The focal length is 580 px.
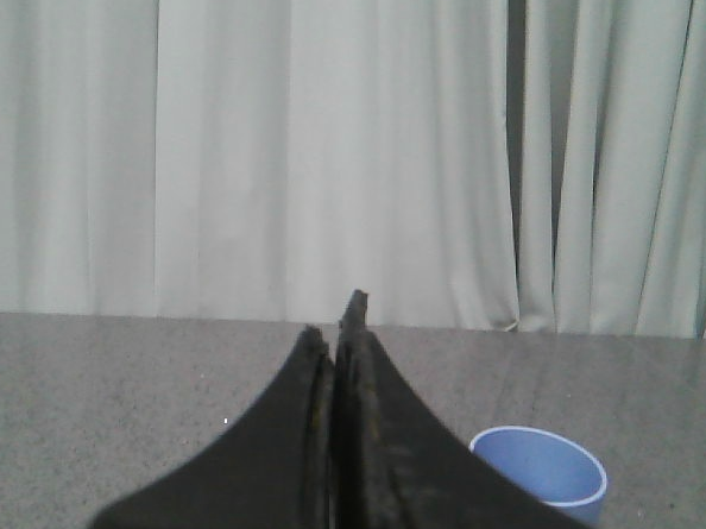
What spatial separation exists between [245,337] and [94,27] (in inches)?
17.54

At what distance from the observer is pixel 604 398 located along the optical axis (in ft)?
2.248

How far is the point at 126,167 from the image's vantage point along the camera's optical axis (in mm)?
782

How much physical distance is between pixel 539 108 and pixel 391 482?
78.6 centimetres

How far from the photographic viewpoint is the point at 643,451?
1.906 feet

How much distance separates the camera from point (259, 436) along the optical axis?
7.8 cm

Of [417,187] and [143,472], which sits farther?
[417,187]

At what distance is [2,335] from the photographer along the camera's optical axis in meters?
0.747

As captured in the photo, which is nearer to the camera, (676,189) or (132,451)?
(132,451)

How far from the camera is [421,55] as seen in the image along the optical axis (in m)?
0.764

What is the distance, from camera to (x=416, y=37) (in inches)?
29.88

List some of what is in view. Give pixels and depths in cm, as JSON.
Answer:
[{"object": "blue cup", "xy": [541, 466], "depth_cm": 39.6}]

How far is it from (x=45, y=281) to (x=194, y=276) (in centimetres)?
21.1

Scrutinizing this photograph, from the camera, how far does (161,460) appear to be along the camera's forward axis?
51.6 centimetres

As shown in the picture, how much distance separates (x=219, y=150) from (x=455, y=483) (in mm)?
754

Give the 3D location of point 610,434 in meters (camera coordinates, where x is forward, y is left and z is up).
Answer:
(0.607, -0.260, -0.171)

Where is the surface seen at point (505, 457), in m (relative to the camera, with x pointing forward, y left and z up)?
(0.398, -0.102, -0.128)
